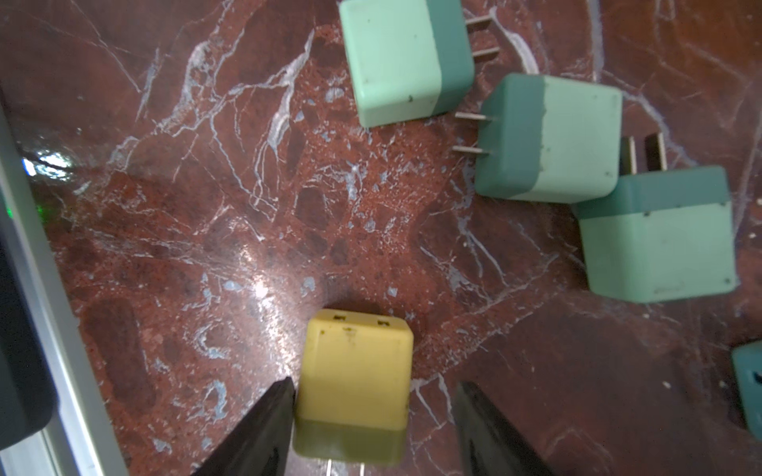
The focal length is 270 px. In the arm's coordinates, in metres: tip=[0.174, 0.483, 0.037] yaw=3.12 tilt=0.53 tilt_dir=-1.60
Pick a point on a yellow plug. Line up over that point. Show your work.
Yellow plug: at (355, 362)
Going straight down, the gripper lands at: (373, 392)
Offset right in the picture ≈ -0.006 m
Offset up in the picture ≈ 0.010 m
Picture right, in the arm's axes = (cos(yaw), sin(yaw)) = (cos(3.12), sin(3.12)) = (-1.000, 0.022)
Picture up, in the arm's axes = (-sin(yaw), cos(yaw)) = (-0.022, -1.000)
Move = offset right · picture right + offset up · picture up = -0.006 · (-1.000, 0.022) + 0.010 · (-0.022, -1.000) = (0.006, -0.010) m
New position = tip + move = (0.174, 0.483) + (0.006, -0.010) = (0.180, 0.473) m
Distance to move = √(0.006² + (-0.010)²) = 0.012 m
Lined up to begin with (within 0.02 m)? 0.012 < 0.02, so yes
